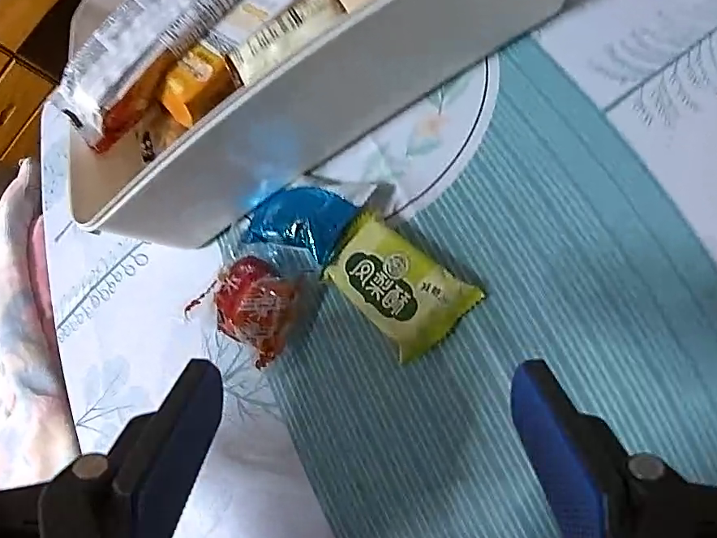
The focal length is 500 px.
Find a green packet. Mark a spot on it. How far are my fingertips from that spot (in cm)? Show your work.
Where the fingertips would meet: pixel (370, 372), depth: about 12.9 cm
Green packet: pixel (411, 297), depth: about 23.0 cm
Ahead = object depth - fingertip depth = 23.0 - 12.9 = 10.1 cm
Right of the fingertips: about 2.0 cm
Down from the fingertips: about -0.8 cm
Total distance = sqrt(ahead^2 + right^2 + down^2) = sqrt(10.1^2 + 2.0^2 + (-0.8)^2) = 10.3 cm
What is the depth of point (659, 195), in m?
0.209
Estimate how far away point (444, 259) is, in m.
0.247
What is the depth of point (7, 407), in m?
0.580
